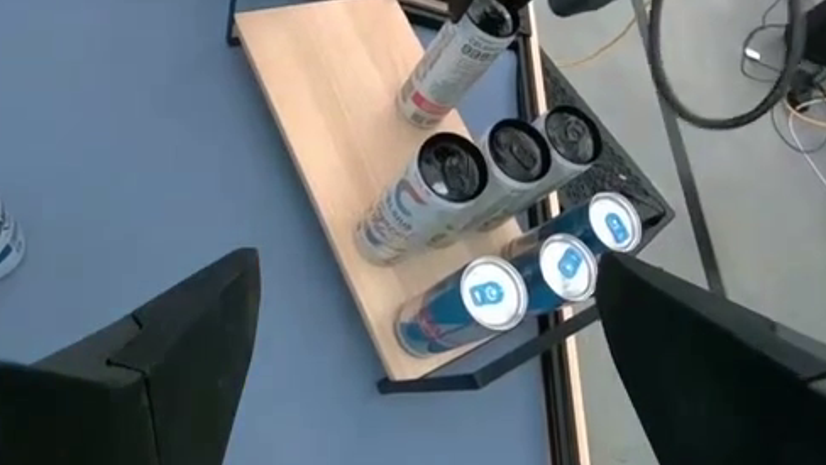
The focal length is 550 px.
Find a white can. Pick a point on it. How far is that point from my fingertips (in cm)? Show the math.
Where the fingertips would meet: pixel (442, 276), depth ≈ 10.9 cm
White can: pixel (466, 49), depth ≈ 47.6 cm
Ahead = object depth - fingertip depth = 47.6 - 10.9 = 36.7 cm
Right of the fingertips ≈ 5.6 cm
Down from the fingertips ≈ -13.3 cm
Straight-line distance = √(ahead² + right² + down²) = √(36.7² + 5.6² + (-13.3)²) = 39.4 cm
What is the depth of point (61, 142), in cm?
48.8
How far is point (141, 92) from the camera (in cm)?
53.5
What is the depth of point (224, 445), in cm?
8.8
